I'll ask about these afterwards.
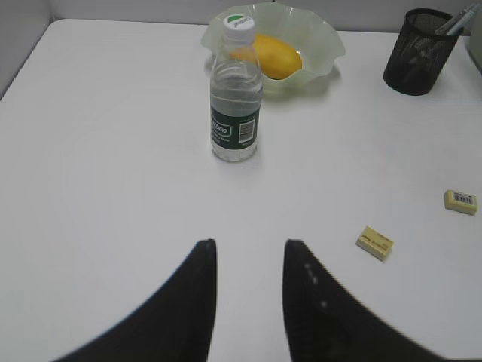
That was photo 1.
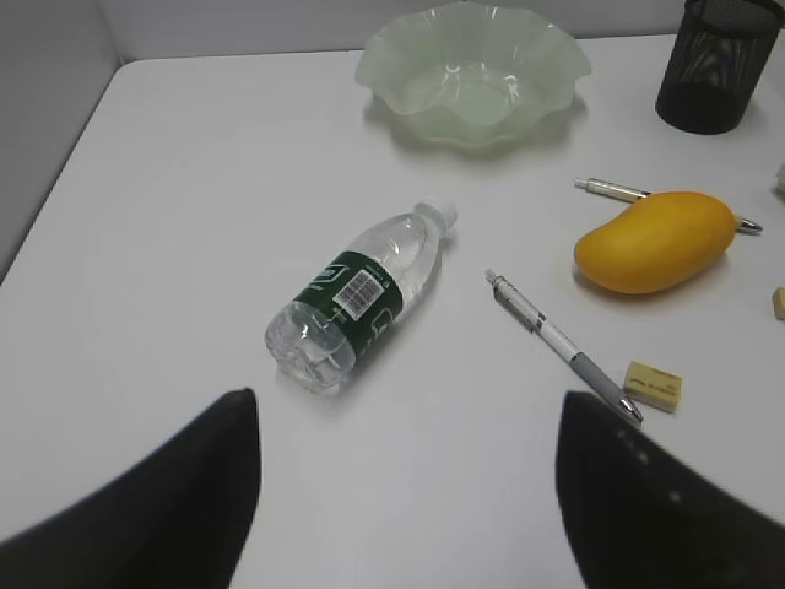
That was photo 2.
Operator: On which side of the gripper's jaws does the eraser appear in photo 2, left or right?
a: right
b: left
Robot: a
